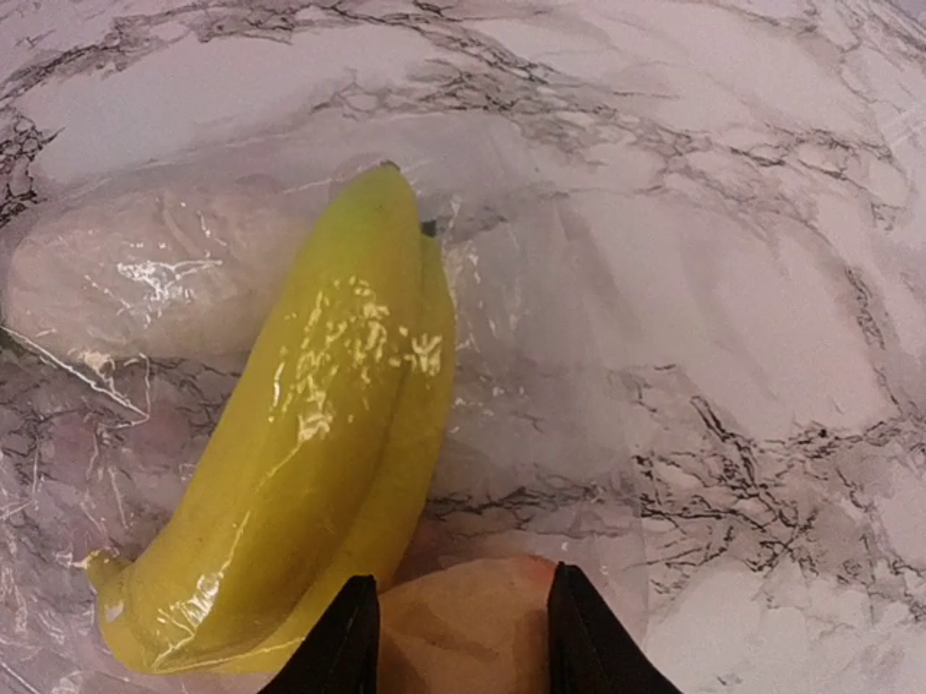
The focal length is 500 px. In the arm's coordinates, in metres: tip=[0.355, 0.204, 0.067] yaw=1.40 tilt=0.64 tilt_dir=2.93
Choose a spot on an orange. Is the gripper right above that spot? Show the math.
Orange: pixel (470, 629)
Where the gripper would land: (463, 592)
Gap right in the image ≈ 0.001 m
Gap up in the image ≈ -0.006 m
Image right, in the arm's axes = (cos(yaw), sin(yaw)) = (cos(1.40), sin(1.40)) = (0.170, 0.985)
Image up, in the arm's axes = (-sin(yaw), cos(yaw)) = (-0.985, 0.170)
Move = gap right × image right + gap up × image up = 0.001 × (0.170, 0.985) + (-0.006) × (-0.985, 0.170) = (0.006, 0.000) m
Target = tip + move = (0.355, 0.204) + (0.006, 0.000) = (0.361, 0.204) m
Distance to move = √(0.006² + 0.000²) = 0.006 m
Lined up (within 0.02 m)? 0.006 < 0.02, so yes
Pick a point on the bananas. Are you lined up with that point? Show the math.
Bananas: pixel (304, 463)
Where the gripper would land: (463, 592)
Gap right in the image ≈ -0.029 m
Gap up in the image ≈ 0.027 m
Image right, in the arm's axes = (cos(yaw), sin(yaw)) = (cos(1.40), sin(1.40)) = (0.170, 0.985)
Image up, in the arm's axes = (-sin(yaw), cos(yaw)) = (-0.985, 0.170)
Move = gap right × image right + gap up × image up = -0.029 × (0.170, 0.985) + 0.027 × (-0.985, 0.170) = (-0.032, -0.024) m
Target = tip + move = (0.355, 0.204) + (-0.032, -0.024) = (0.323, 0.180) m
Distance to move = √((-0.032)² + (-0.024)²) = 0.040 m
Lined up (within 0.02 m)? 0.040 ≥ 0.02, so no
